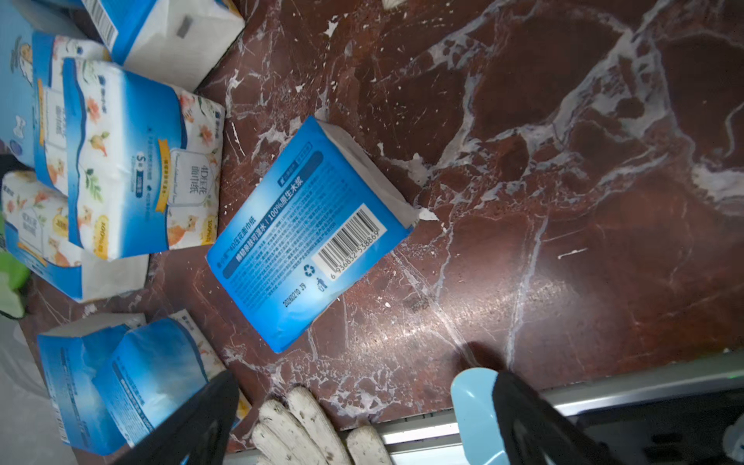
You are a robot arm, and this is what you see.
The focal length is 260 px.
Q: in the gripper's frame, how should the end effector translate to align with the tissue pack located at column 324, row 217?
Left: 2.6 cm; up: 2.5 cm
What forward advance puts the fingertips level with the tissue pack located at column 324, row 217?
8.4 cm
